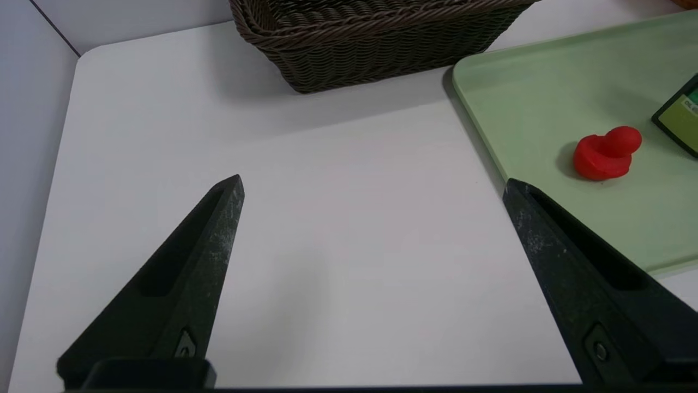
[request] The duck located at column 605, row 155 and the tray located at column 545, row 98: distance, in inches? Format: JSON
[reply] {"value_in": 3.7}
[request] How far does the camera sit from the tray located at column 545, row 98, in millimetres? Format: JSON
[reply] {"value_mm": 369}
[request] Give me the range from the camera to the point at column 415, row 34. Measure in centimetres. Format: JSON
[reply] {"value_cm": 32.6}
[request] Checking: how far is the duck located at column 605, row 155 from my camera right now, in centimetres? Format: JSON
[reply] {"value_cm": 30.4}
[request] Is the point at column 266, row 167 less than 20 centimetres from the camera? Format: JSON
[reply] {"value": false}
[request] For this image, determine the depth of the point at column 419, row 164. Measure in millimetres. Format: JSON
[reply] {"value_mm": 338}
